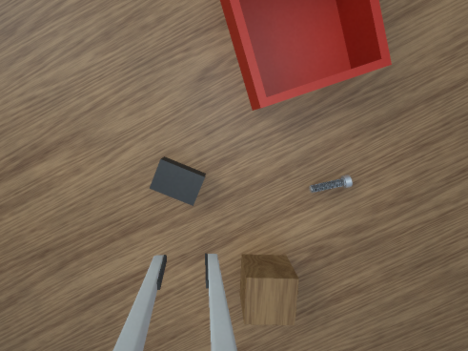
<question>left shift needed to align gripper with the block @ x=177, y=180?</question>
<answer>Yes.</answer>
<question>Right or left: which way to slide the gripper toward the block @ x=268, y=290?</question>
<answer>Right.</answer>
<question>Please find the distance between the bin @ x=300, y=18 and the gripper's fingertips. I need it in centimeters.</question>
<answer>22.8 cm.</answer>
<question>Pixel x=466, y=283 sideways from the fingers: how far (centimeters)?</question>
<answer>Right: 29.3 cm.</answer>
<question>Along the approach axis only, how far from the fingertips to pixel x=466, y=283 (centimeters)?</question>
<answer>11.2 cm.</answer>
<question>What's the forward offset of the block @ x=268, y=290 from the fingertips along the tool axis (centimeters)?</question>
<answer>7.7 cm.</answer>
